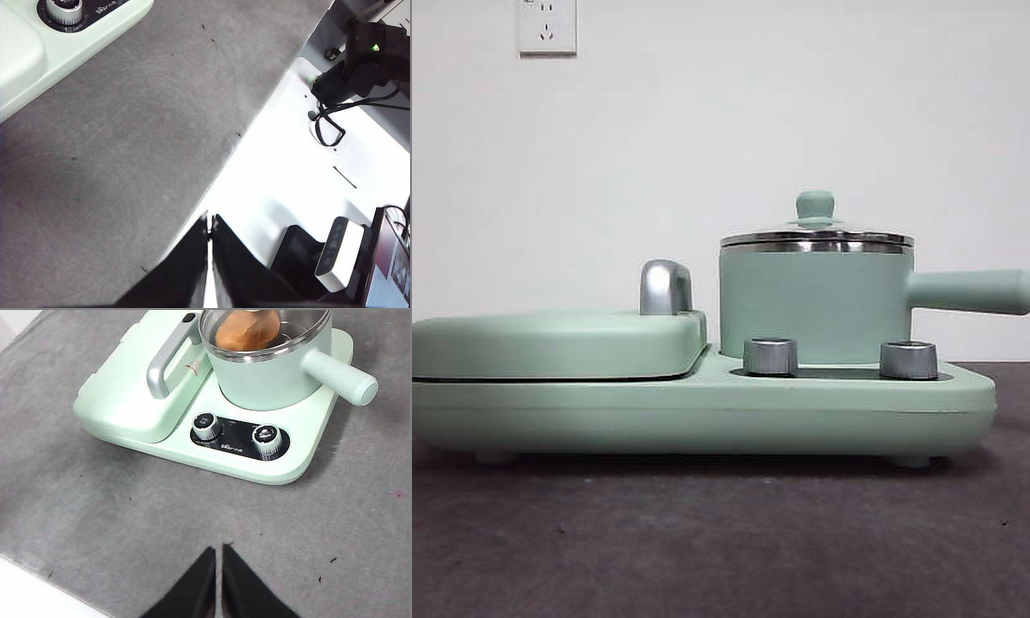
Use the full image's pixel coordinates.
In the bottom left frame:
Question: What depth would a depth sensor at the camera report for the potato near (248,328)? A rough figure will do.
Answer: 16 inches.

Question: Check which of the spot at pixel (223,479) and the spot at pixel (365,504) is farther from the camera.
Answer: The spot at pixel (223,479).

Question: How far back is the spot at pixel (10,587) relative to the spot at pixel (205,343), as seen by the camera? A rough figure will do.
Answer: 3 inches.

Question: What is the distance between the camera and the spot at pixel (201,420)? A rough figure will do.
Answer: 17 inches.

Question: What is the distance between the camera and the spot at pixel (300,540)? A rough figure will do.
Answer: 15 inches.

